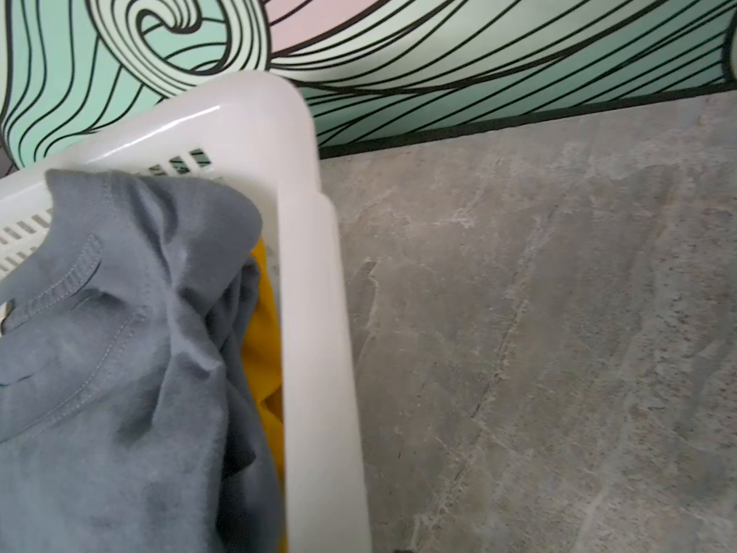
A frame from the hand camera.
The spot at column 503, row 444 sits 0.192 m from the camera.
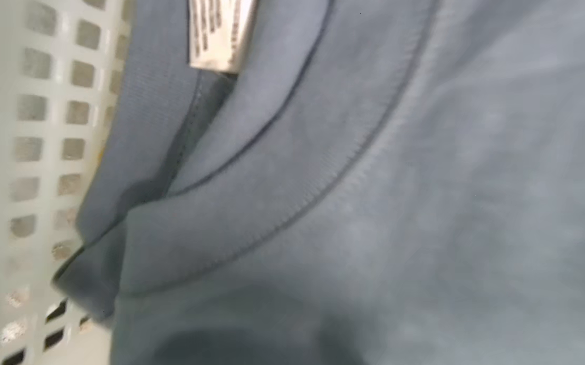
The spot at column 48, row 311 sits 0.113 m from the camera.
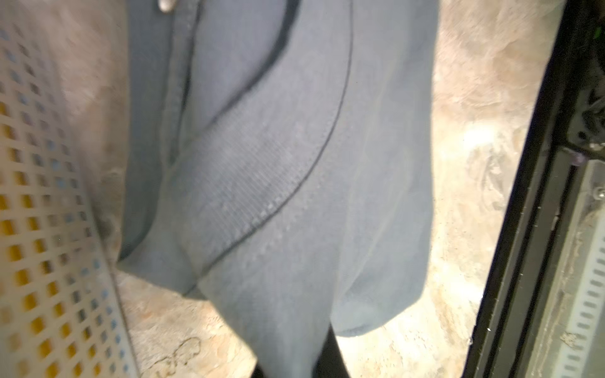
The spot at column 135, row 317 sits 0.171 m from the camera.
